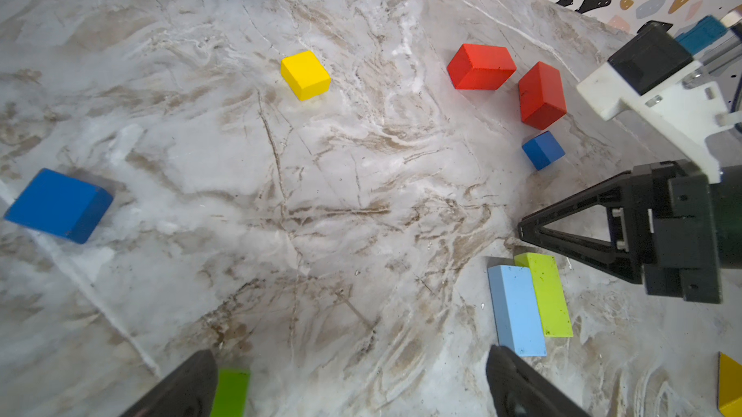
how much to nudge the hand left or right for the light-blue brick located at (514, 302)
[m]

0.123 metres to the right to line up with the light-blue brick located at (514, 302).

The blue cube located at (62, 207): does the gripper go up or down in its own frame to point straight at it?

To aim directly at the blue cube located at (62, 207), the end effector must shift, in its own frame, up.

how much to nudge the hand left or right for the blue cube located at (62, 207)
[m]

0.154 metres to the left to line up with the blue cube located at (62, 207).

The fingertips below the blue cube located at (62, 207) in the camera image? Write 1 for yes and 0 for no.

1.

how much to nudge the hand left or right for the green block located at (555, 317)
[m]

0.157 metres to the right to line up with the green block located at (555, 317).

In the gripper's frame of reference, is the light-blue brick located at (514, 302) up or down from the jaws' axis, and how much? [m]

In the tool frame, the vertical correction needed to align with the light-blue brick located at (514, 302) is 0.063 metres down.

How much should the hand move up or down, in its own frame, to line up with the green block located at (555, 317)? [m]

The gripper's vertical error to the green block located at (555, 317), expressed in its own frame, is 0.077 metres down.

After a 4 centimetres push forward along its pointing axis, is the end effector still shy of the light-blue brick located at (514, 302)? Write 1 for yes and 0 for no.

1

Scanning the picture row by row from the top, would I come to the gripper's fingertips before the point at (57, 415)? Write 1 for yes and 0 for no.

1.

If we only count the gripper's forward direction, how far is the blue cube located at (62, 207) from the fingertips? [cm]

Estimated 7.2 centimetres.

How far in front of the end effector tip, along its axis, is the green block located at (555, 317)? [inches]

That'd be 3.6 inches.

